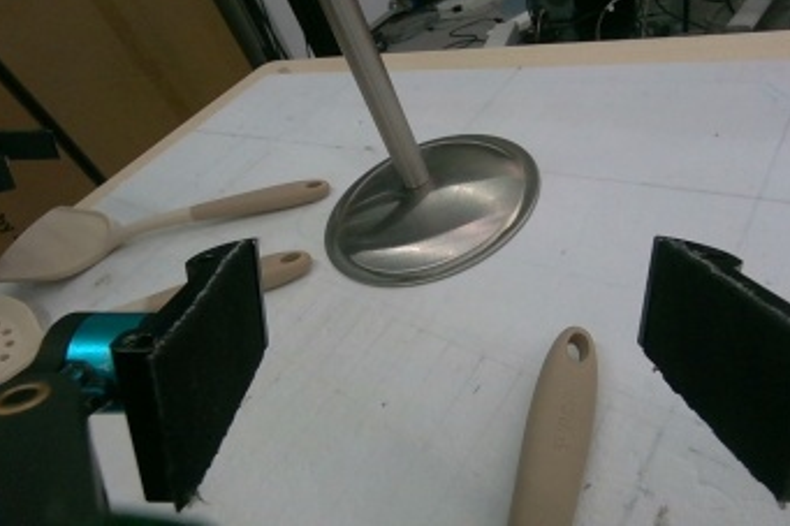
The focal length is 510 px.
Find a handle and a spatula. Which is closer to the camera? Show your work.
Handle: at (561, 404), depth ≈ 19.0 cm
Spatula: at (75, 235), depth ≈ 46.8 cm
Comparison: 19.0 < 46.8
Closer to the camera: handle
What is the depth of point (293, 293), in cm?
32.0
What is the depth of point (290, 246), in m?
0.359
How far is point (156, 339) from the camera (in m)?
0.065
